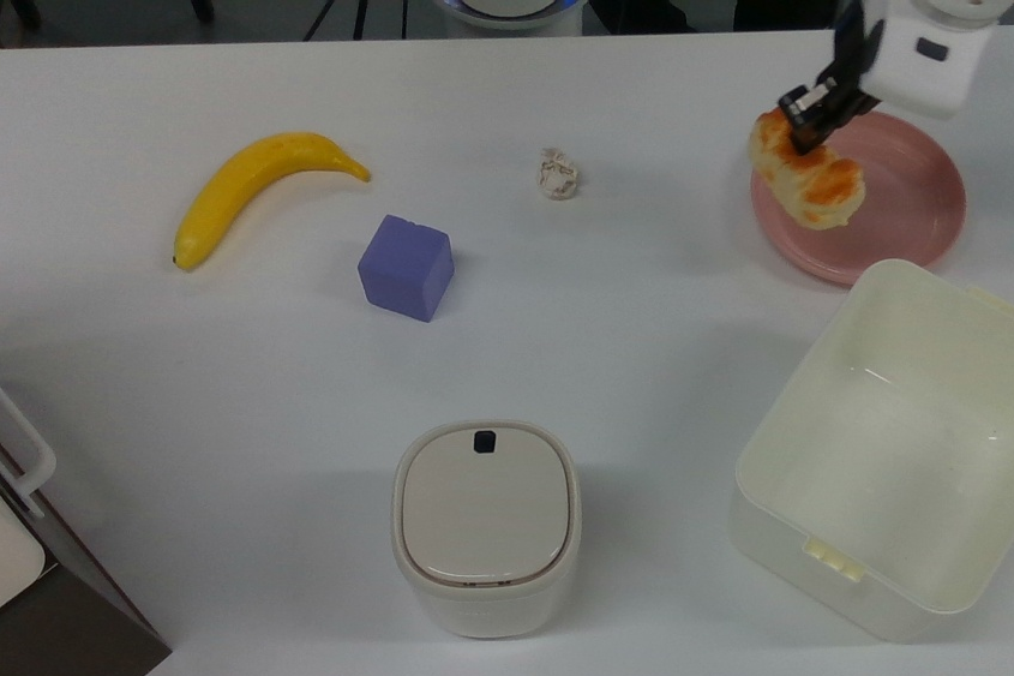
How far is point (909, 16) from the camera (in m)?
0.661
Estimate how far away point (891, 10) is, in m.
0.663
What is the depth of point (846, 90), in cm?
77.1
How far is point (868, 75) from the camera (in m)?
0.673
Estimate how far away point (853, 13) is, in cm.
72.4
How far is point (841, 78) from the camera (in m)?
0.755
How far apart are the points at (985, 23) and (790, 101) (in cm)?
15.0
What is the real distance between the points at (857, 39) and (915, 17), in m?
0.068
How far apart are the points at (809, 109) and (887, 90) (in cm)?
12.1
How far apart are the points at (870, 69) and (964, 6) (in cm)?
6.3
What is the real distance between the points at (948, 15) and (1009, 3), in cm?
3.8
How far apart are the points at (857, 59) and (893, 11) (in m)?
0.075
